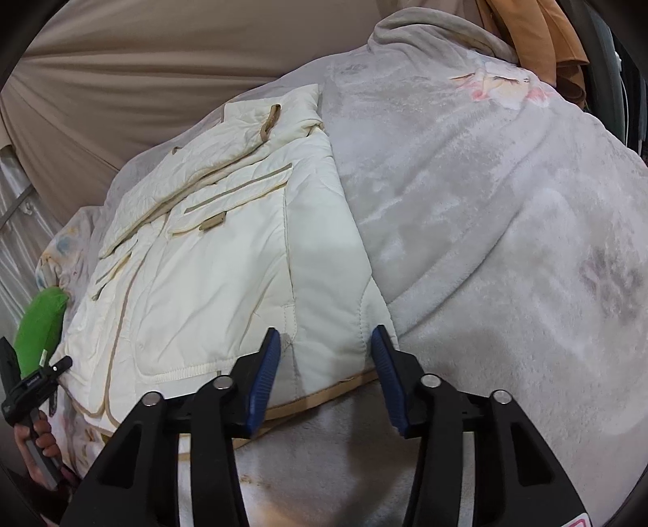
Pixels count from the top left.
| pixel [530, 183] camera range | 0.14 m. |
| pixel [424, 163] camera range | 0.20 m. |
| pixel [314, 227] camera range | 0.16 m. |
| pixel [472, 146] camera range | 0.19 m. |
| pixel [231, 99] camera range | 0.57 m. |
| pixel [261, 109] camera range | 0.31 m. |
